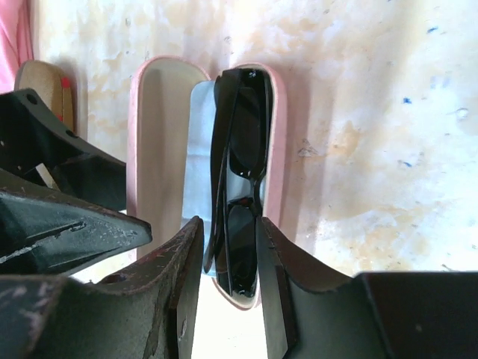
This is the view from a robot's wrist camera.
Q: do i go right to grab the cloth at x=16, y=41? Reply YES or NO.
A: NO
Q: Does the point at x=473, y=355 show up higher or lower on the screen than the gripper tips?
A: Lower
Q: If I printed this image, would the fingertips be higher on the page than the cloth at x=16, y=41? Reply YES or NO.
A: NO
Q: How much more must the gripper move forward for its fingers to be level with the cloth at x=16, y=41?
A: Approx. 0.232 m
